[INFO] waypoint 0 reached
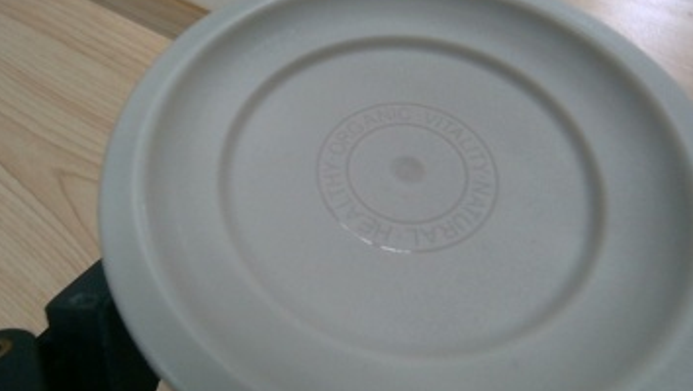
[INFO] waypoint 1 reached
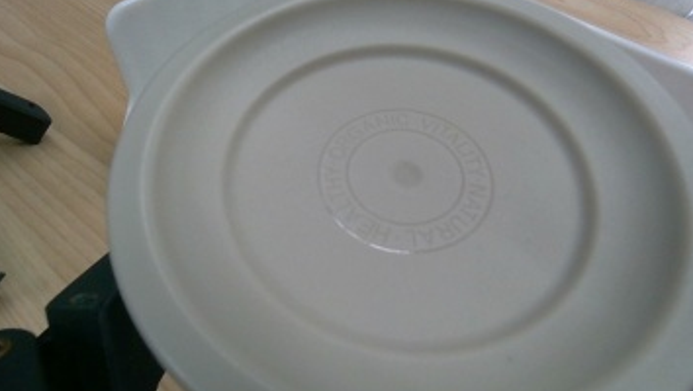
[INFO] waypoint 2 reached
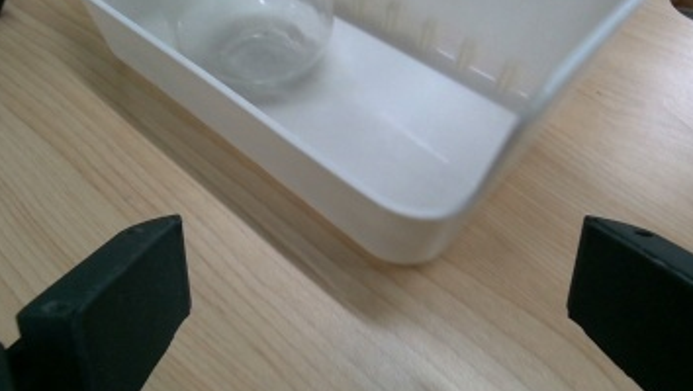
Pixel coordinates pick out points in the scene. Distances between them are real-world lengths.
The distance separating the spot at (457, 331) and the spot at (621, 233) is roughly 0.086 m.
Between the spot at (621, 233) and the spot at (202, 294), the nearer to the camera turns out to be the spot at (621, 233).
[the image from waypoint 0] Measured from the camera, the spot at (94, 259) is 0.155 m away.
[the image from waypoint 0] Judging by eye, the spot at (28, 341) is 0.059 m from the camera.
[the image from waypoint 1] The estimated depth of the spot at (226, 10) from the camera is 0.198 m.
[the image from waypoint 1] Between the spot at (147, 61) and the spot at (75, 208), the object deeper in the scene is the spot at (75, 208).
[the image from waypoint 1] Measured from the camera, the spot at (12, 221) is 0.205 m away.
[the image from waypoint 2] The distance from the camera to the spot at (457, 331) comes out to 0.155 m.
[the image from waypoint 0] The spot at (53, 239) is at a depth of 0.159 m.
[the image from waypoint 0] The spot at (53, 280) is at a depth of 0.150 m.
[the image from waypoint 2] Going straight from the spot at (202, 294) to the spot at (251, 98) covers 0.106 m.
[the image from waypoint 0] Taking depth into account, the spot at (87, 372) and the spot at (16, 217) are 0.136 m apart.
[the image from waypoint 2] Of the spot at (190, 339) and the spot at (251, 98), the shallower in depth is the spot at (190, 339).
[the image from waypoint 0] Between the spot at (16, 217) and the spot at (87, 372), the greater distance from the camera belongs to the spot at (16, 217).
